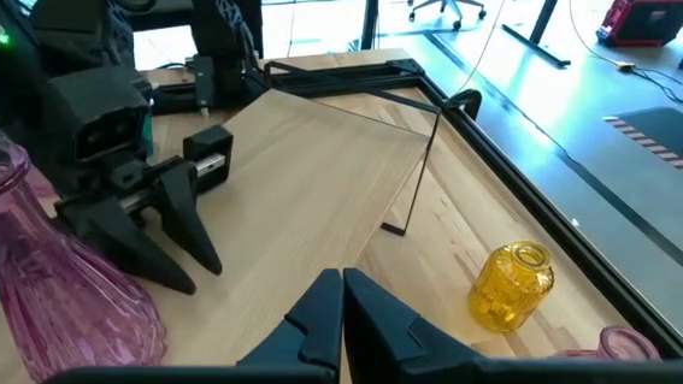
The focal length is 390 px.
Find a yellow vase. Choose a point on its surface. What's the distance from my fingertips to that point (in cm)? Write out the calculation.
Where the fingertips would meet: at (343, 283), depth ≈ 10.9 cm
Yellow vase: at (516, 282), depth ≈ 36.0 cm
Forward = object depth - fingertip depth = 36.0 - 10.9 = 25.1 cm
Right of the fingertips ≈ 18.5 cm
Down from the fingertips ≈ 4.2 cm
Total distance = √(forward² + right² + down²) = √(25.1² + 18.5² + 4.2²) = 31.5 cm
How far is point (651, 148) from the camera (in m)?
2.081
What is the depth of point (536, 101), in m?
2.421
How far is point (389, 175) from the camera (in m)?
0.358
